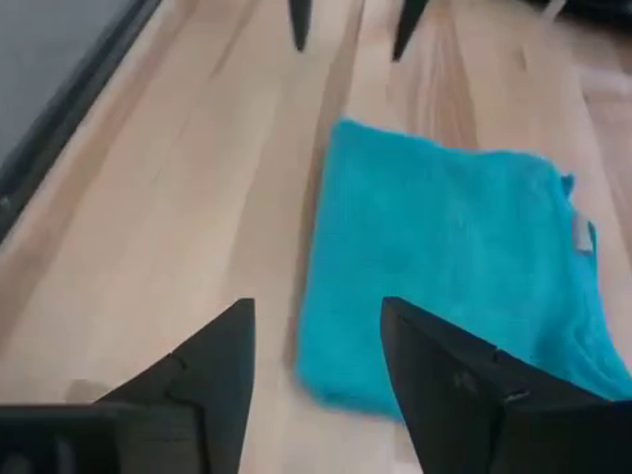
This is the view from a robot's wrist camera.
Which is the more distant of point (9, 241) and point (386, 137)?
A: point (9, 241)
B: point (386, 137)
B: point (386, 137)
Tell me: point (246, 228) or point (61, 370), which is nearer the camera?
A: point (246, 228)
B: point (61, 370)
B: point (61, 370)
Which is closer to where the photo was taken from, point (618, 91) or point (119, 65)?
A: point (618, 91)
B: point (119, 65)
B: point (119, 65)
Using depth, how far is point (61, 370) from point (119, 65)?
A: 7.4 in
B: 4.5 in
A: 7.4 in
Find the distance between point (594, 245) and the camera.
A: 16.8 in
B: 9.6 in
B: 9.6 in
